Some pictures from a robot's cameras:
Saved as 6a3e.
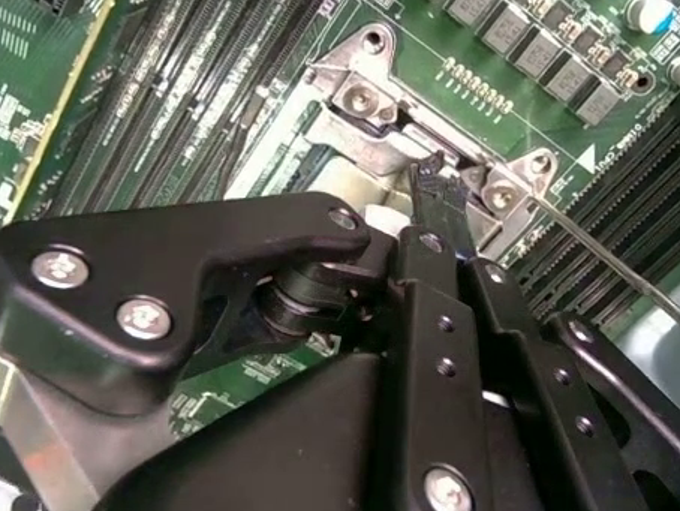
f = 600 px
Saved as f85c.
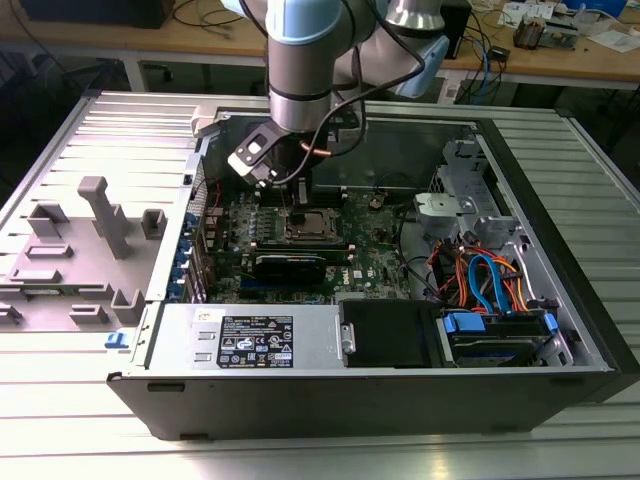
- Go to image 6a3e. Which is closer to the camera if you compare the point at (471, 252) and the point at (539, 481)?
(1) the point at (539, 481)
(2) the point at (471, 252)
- (1)
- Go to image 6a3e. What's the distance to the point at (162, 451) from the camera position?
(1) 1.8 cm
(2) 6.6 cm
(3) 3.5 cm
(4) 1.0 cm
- (2)
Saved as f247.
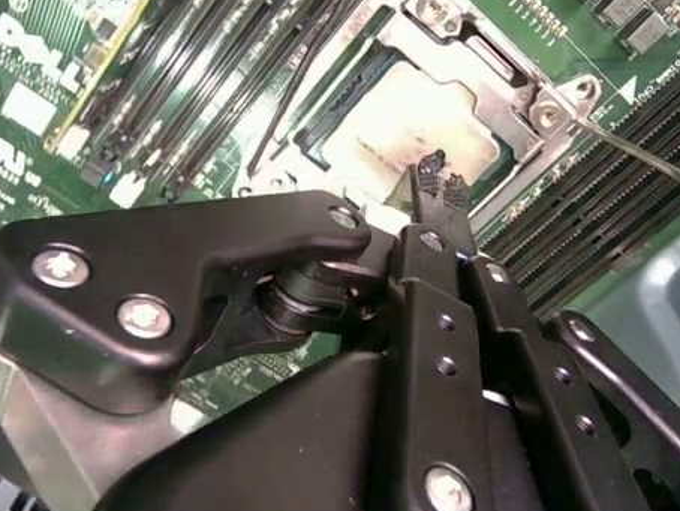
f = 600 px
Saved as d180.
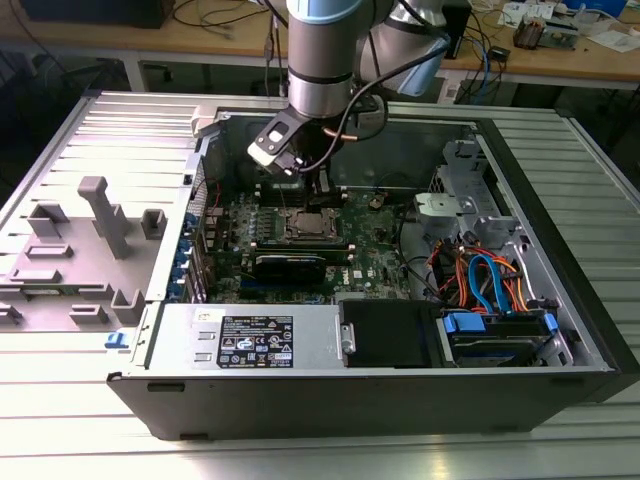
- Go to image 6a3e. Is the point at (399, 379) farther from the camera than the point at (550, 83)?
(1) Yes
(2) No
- (2)
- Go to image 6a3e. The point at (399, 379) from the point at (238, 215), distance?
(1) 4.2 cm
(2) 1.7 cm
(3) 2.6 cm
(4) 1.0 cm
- (1)
